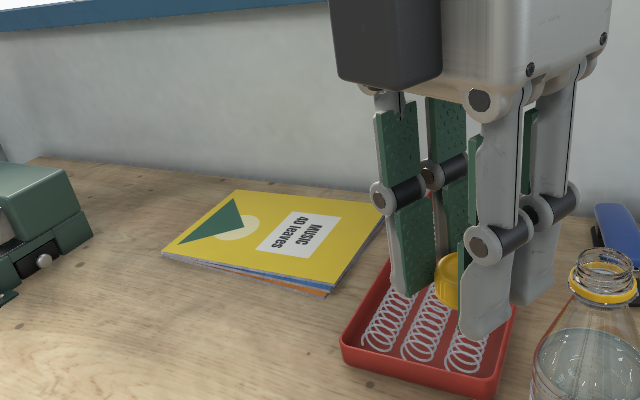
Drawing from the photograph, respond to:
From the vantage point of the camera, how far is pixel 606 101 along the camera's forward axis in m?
0.599

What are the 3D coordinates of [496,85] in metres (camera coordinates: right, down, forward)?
(0.052, -0.034, 0.151)

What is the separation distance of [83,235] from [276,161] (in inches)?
13.29

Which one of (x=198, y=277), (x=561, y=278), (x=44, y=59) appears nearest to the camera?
(x=561, y=278)

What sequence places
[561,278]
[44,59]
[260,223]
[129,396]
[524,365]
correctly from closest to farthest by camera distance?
[524,365]
[129,396]
[561,278]
[260,223]
[44,59]

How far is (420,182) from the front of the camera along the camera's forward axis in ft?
0.754

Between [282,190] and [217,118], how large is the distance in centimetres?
17.9

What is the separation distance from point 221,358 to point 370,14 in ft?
1.549

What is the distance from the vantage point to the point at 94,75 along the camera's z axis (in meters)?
1.024

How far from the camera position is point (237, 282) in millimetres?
666

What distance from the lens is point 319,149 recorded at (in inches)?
33.01

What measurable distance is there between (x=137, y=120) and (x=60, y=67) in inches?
8.36

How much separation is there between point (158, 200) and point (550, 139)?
833mm

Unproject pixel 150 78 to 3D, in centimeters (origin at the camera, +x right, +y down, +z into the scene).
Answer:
(-31.5, -22.6, 95.0)

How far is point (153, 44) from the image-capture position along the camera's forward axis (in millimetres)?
905

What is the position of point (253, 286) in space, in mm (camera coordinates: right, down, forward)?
(-85, 110, 653)

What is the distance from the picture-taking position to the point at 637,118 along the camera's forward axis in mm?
592

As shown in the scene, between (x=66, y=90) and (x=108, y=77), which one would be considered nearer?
(x=108, y=77)

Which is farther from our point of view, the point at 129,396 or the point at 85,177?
the point at 85,177

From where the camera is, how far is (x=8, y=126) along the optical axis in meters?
1.279

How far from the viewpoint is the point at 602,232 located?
556mm

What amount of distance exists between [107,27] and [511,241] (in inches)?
37.22

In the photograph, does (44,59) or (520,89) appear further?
(44,59)
